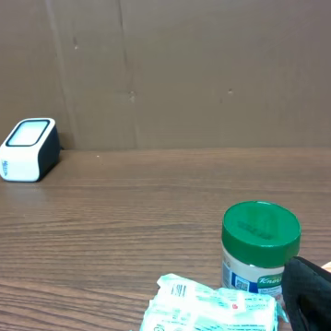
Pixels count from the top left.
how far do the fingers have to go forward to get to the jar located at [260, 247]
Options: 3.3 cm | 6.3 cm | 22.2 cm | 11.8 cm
11.8 cm
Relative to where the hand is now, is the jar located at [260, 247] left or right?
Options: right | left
right
